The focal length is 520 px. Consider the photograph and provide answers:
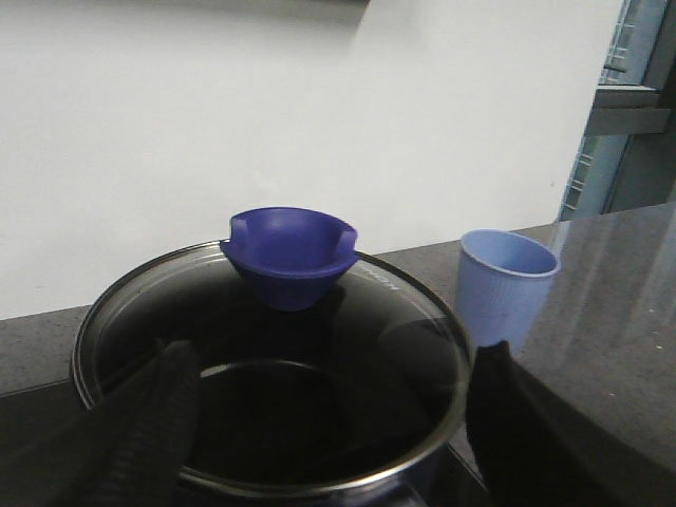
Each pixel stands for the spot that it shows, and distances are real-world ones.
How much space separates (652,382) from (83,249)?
1.658 ft

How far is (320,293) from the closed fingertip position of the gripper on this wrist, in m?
0.093

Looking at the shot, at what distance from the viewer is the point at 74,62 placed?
0.381 meters

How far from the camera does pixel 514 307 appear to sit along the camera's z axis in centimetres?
42.1

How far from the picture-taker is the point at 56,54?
373 millimetres

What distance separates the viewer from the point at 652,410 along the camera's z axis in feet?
1.410

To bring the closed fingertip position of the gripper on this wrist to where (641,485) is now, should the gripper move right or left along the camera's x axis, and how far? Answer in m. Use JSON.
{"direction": "right", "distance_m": 0.040}

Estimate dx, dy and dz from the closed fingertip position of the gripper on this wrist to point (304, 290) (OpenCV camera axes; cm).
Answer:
(-1.3, -1.0, 8.5)

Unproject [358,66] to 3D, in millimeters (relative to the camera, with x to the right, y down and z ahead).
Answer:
(19, -160, 503)

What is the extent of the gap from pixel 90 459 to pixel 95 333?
16.7 cm

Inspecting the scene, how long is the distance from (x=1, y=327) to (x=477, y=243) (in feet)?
1.334

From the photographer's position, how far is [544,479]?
8.1cm

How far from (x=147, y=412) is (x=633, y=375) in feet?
1.622

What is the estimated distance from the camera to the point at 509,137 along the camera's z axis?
2.143 ft

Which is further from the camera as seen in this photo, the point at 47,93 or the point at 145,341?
the point at 47,93

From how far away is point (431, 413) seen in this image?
209 mm

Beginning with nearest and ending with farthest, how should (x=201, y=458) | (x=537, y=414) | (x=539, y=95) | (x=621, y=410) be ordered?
(x=537, y=414) < (x=201, y=458) < (x=621, y=410) < (x=539, y=95)

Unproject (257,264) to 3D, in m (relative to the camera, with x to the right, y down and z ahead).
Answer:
(-0.033, 0.013, 0.211)

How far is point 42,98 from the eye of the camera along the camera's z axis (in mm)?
380

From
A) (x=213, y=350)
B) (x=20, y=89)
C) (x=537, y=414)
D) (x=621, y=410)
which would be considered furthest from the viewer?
(x=621, y=410)

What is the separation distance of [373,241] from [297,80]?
8.52 inches

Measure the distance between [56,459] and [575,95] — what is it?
735 mm

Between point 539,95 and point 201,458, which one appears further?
point 539,95

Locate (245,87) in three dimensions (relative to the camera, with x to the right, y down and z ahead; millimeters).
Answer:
(-81, -126, 454)

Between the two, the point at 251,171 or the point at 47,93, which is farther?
the point at 251,171

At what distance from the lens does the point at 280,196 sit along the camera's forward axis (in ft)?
1.701

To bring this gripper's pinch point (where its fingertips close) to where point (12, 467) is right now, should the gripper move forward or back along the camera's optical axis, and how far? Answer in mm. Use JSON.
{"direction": "back", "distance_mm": 52}
